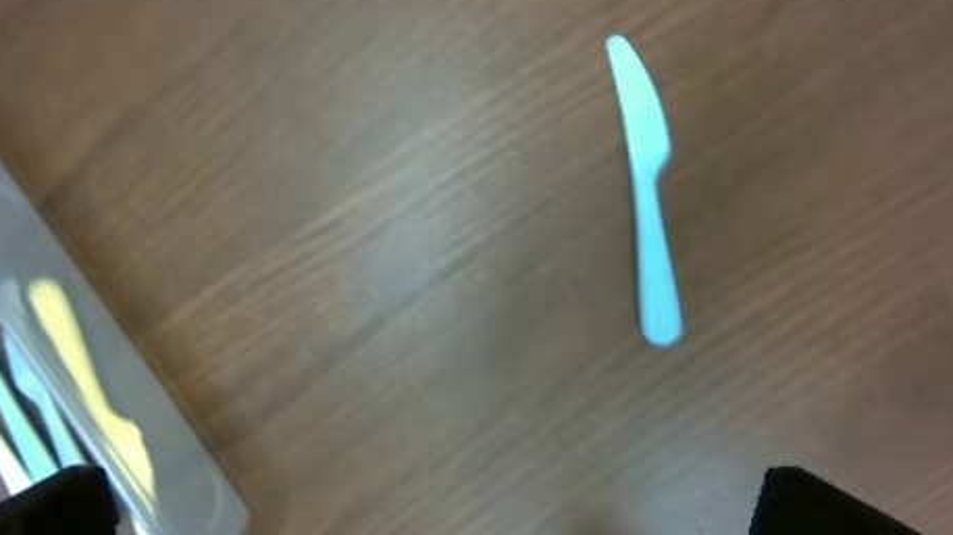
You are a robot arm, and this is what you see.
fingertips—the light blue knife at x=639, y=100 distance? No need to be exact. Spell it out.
Thirty-three centimetres.
